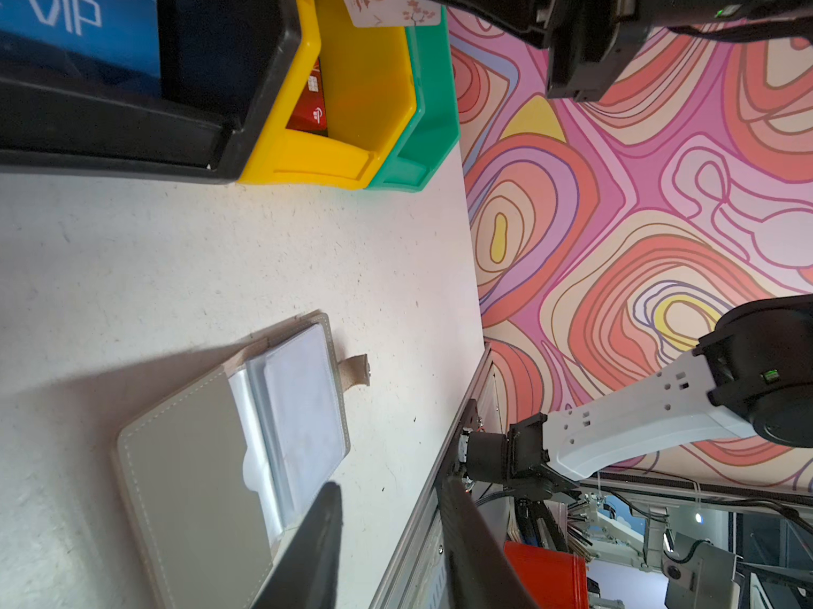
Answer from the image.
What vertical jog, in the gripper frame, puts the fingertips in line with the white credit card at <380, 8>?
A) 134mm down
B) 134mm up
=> B
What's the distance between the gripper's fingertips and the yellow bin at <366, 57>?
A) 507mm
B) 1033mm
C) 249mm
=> C
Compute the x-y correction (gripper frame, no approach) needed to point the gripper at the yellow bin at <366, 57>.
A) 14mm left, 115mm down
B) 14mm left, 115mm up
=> B
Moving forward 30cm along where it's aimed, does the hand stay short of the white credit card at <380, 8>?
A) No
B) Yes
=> A
